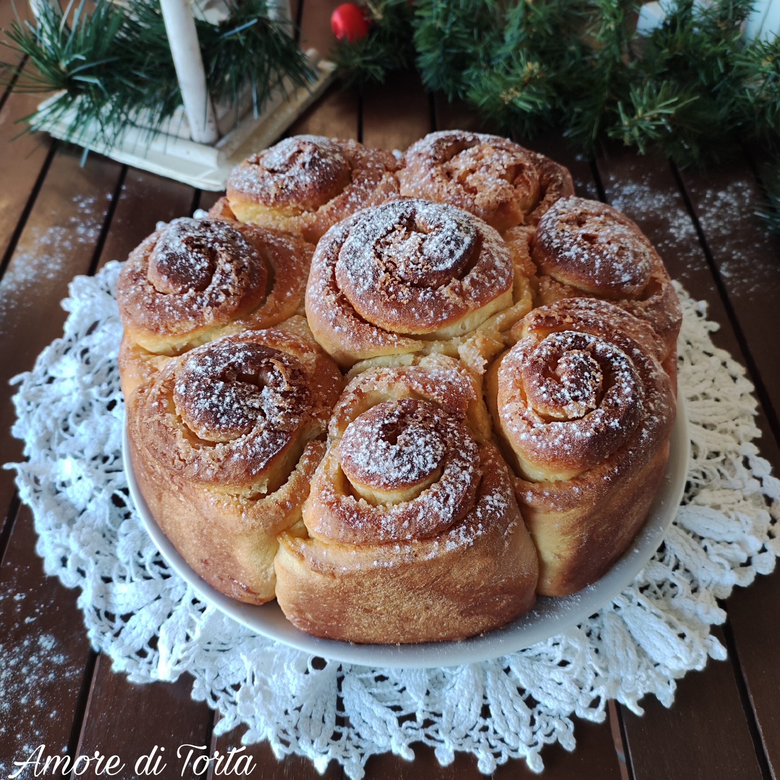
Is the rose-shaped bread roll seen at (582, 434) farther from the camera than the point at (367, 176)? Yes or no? no
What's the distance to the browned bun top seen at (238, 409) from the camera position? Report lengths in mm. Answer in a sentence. The estimated depth of the browned bun top seen at (238, 409) from the camera is 468 mm.
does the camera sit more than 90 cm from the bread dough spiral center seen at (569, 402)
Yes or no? no
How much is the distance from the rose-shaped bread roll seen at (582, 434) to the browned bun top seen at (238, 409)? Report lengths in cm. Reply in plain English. Straight-line distance, the rose-shaped bread roll seen at (582, 434) to the browned bun top seen at (238, 409): 14.3 cm.
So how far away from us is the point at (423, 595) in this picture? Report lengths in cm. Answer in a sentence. Relative to the camera, the point at (423, 595) sits at a depth of 46.5 cm.
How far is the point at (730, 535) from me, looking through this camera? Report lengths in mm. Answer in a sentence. From the lens, the point at (730, 535) is about 539 mm away.
